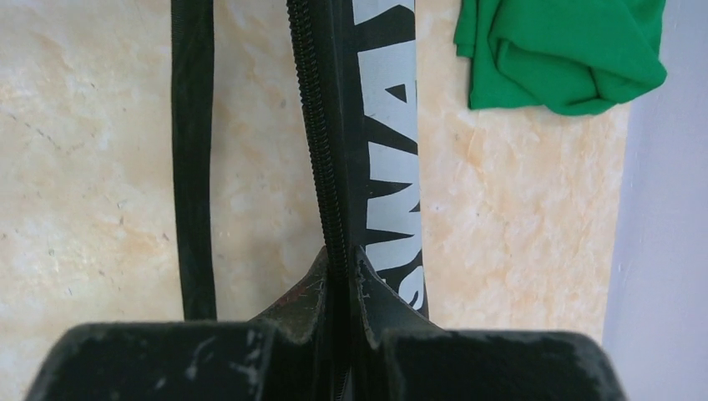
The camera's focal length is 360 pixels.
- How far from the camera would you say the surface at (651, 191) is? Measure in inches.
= 18.0
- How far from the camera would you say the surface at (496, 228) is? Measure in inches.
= 14.9
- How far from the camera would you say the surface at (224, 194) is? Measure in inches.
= 9.7
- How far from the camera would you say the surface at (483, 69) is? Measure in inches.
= 11.6
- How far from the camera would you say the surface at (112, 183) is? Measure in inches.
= 8.4
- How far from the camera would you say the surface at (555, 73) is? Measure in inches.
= 12.1
